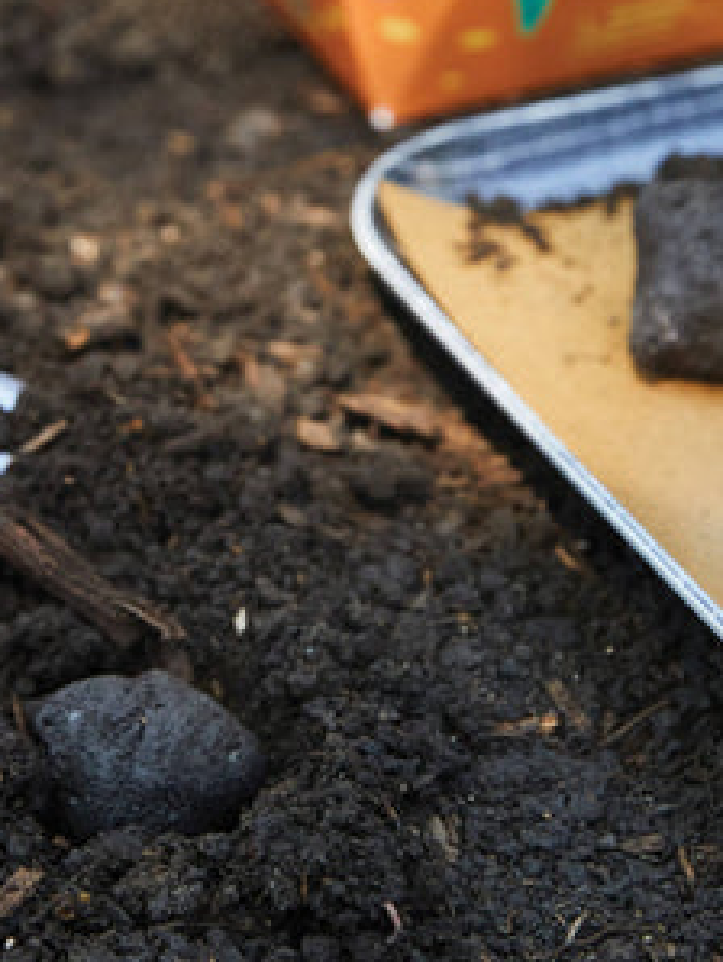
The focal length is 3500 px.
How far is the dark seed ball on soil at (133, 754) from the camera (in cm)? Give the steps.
Opposite edges: (37, 757), (264, 758)
Actual span ≈ 4.6 cm
Apparent span = √((264 − 37)² + (758 − 757)²) = 227 px
Depth = focal length × actual span ÷ apparent span = 3500 × 4.6 ÷ 227 = 70.9 cm
